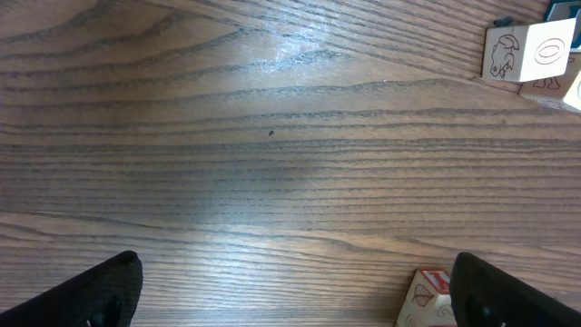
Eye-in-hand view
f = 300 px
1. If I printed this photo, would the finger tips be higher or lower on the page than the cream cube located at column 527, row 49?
Lower.
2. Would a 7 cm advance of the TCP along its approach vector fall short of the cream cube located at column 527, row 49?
Yes.
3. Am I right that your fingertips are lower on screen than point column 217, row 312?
No.
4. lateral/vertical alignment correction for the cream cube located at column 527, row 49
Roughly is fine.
Right by 13 cm, up by 6 cm.
